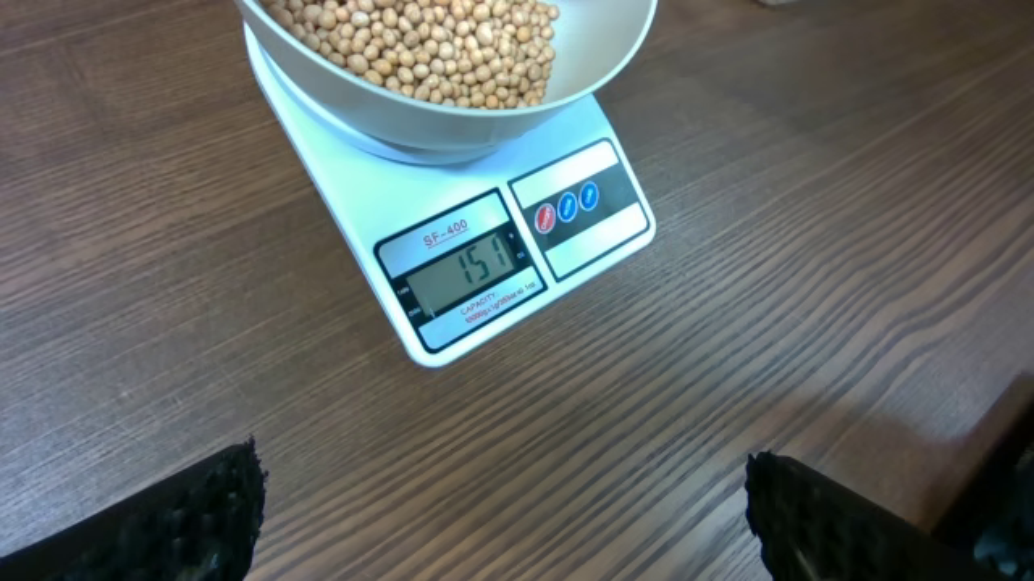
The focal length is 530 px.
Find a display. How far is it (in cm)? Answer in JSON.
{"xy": [479, 263], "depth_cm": 24.7}
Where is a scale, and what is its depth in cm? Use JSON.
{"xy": [487, 233], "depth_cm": 24.8}
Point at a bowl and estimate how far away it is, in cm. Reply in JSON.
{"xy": [601, 26], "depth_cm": 22.5}
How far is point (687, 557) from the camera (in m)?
0.27
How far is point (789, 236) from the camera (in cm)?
33.9
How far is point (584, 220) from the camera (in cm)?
27.0
